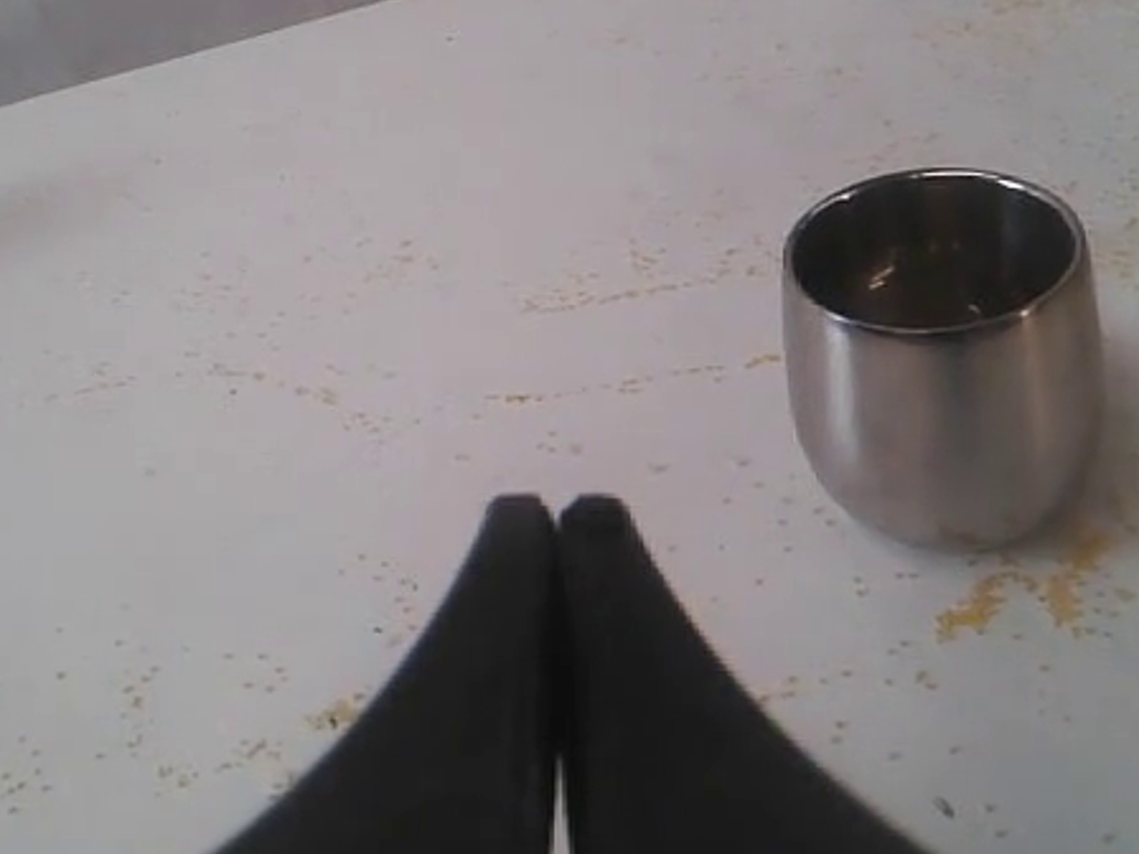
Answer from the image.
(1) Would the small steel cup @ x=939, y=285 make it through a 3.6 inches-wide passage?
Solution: Yes
